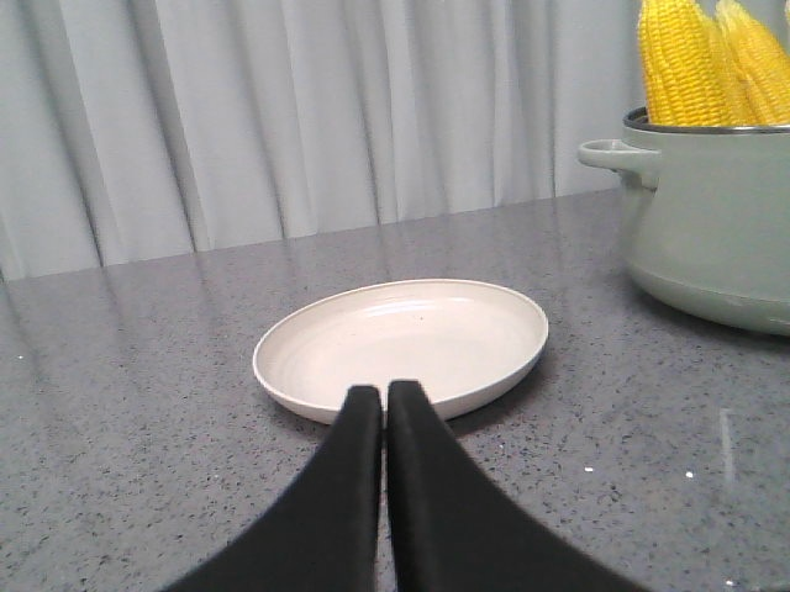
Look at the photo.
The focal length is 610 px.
- Measure the sideways offset of the white plate near <464, 338> from the jaws. In metres, please. A rough figure will do. Tell me briefly.
- About 0.07 metres right.
- Along the approach axis only, how far from the fingertips to the white plate near <464, 338> in metres? A rough figure will do. Tell me briefly.
- Around 0.29 metres to go.
- Tell me the sideways offset of the pot near <706, 190> relative to the end effector. In metres, please. A rough figure will do. Tell me briefly.
- 0.20 metres right, more or less.
- How far is the pot near <706, 190> beyond where the jaws currently end, along the gripper axis in metres? A rough figure will do. Tell me briefly.
- The pot near <706, 190> is 0.26 metres ahead.
